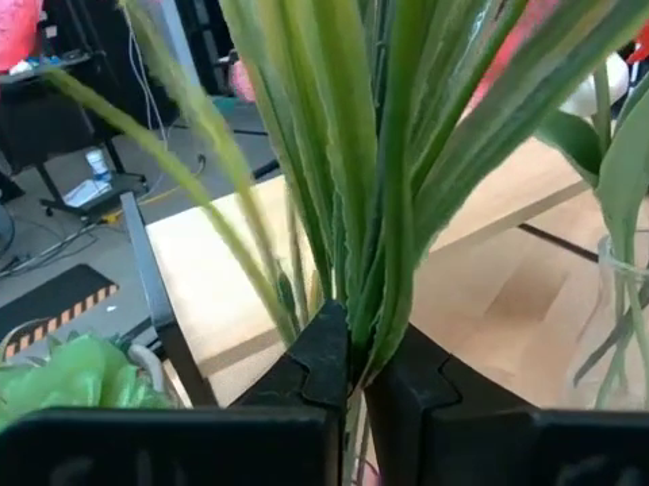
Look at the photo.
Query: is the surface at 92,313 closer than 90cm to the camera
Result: No.
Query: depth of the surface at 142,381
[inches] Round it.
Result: It's 9in away.
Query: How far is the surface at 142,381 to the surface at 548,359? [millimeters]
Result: The distance is about 323mm.
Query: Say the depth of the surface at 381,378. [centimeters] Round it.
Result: Roughly 8cm from the viewpoint.
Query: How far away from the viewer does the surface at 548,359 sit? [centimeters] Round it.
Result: The surface at 548,359 sits about 38cm away.
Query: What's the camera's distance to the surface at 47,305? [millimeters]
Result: It's about 2146mm away.
